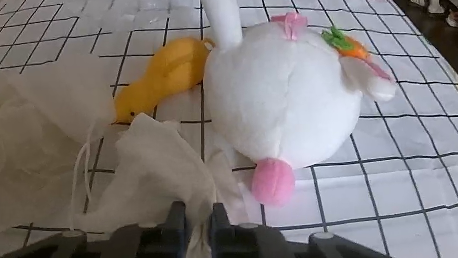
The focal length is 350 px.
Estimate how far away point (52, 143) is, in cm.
22.4
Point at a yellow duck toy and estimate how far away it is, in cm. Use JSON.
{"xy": [176, 66], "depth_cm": 27.8}
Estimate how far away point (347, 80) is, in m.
0.19
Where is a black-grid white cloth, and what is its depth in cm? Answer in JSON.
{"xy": [427, 184], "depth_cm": 21.3}
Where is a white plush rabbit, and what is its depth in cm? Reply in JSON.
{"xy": [282, 94], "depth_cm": 18.9}
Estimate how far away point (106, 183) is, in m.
0.23
